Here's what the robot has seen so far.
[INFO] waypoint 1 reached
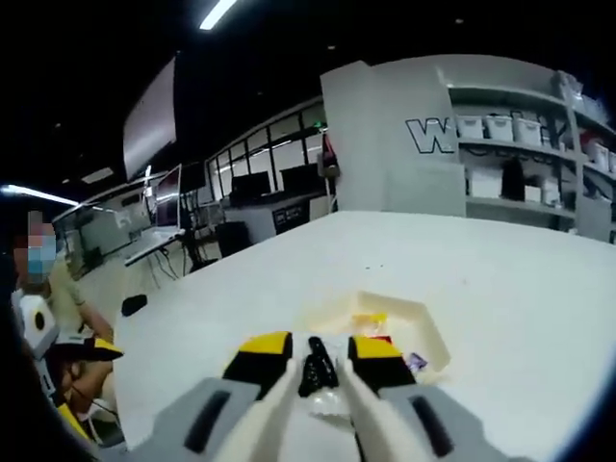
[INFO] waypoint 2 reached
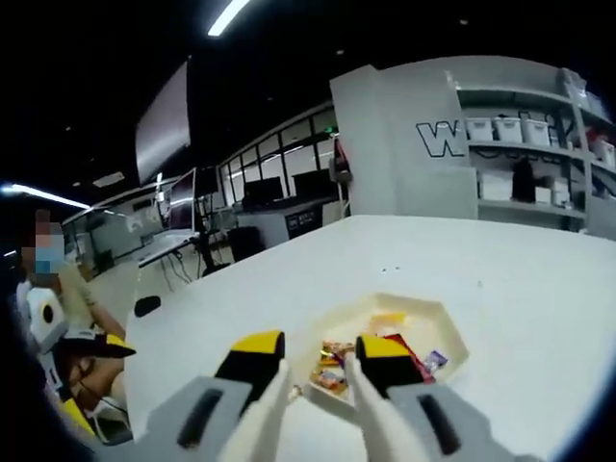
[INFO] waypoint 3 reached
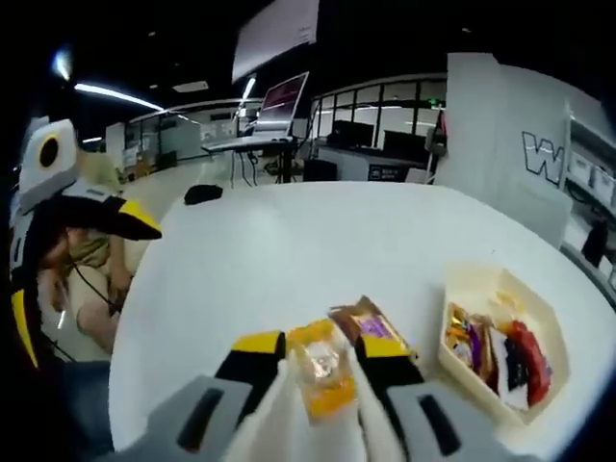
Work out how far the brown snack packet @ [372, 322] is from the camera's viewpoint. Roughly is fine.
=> Its depth is about 15 centimeters.
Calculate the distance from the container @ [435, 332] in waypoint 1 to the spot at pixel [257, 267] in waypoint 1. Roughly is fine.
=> The distance is about 49 centimeters.
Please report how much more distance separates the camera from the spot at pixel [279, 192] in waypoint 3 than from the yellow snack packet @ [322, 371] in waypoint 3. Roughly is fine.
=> Looks like 37 centimeters.
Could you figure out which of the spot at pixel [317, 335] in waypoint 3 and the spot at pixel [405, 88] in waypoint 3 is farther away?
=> The spot at pixel [405, 88] in waypoint 3 sits farther back.
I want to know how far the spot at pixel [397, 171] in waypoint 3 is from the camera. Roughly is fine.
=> About 207 centimeters.
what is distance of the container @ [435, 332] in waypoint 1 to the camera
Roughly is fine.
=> 21 centimeters, roughly.
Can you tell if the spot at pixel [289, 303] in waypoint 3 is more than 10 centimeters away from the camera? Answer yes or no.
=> Yes.
